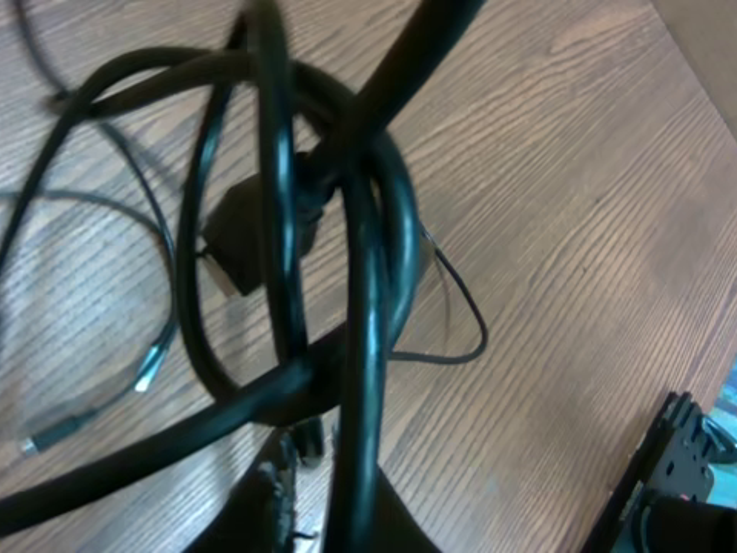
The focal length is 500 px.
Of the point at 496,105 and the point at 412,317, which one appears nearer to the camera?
the point at 412,317

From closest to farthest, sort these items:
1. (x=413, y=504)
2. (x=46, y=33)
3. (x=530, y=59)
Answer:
(x=46, y=33)
(x=413, y=504)
(x=530, y=59)

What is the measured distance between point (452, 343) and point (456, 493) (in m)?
0.118

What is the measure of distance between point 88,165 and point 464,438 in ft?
1.133

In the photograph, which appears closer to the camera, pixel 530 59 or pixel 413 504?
pixel 413 504

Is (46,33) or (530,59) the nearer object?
(46,33)

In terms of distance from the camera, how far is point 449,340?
424 mm

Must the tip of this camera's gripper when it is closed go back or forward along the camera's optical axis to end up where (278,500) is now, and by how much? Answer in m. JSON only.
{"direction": "back", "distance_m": 0.027}

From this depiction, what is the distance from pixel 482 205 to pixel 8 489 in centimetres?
41.7

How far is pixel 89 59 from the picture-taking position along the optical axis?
0.321 m

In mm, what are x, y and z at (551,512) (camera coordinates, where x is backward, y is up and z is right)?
(-443, -203, 157)

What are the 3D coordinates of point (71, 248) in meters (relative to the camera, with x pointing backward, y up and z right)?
(-0.292, 0.018, -0.184)

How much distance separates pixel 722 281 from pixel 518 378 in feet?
1.232

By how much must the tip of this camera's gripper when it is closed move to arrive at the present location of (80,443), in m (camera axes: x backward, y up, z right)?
(-0.180, -0.063, -0.158)

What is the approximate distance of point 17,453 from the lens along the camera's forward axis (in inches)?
10.15

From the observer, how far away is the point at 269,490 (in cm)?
6.7

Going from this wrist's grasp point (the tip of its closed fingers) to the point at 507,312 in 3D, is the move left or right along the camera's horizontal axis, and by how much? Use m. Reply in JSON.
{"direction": "right", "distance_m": 0.134}

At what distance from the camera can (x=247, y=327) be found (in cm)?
33.9

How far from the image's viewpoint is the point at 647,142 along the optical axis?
638 millimetres

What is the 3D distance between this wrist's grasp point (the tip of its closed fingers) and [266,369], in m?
0.255

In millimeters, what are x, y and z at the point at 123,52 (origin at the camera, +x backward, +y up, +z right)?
(-333, 157, -171)

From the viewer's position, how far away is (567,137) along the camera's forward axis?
0.562 meters

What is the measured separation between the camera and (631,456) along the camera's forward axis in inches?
20.04

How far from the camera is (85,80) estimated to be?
31.7 centimetres

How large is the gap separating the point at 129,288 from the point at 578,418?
409 mm

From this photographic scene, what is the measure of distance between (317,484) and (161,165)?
245mm

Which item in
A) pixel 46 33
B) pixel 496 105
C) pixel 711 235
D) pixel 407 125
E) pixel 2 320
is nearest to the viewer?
pixel 2 320
